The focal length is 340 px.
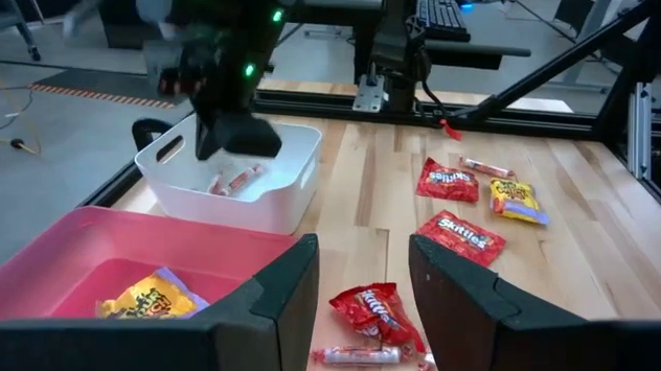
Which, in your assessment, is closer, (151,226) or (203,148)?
(151,226)

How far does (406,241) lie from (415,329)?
0.113m

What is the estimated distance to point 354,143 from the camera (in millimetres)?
576

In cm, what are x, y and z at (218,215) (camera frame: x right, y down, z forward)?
(-12.7, 3.4, 38.5)

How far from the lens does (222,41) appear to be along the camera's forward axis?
309 millimetres

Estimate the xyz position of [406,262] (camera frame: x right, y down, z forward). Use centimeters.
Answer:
(8.3, 8.5, 37.1)

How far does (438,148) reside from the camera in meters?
0.564

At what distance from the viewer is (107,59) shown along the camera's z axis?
3.642 metres

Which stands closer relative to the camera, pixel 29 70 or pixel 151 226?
pixel 151 226

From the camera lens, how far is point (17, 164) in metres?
2.079

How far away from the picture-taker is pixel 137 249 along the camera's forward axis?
1.176 feet

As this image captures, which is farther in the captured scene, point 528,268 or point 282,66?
point 282,66

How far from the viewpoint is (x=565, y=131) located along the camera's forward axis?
0.589 m

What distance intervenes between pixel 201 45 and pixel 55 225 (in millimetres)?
221

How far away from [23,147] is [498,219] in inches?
112.50

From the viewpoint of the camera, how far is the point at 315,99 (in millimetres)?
681

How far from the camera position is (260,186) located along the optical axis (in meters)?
0.470

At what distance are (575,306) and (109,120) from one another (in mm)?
3009

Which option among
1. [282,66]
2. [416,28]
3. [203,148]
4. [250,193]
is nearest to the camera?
[203,148]

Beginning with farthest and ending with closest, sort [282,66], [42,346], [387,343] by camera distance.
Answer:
[282,66], [387,343], [42,346]

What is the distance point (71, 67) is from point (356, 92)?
13.029 ft

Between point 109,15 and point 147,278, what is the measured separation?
4.433 metres

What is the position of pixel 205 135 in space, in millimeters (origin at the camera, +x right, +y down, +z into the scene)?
(-142, -57, 386)
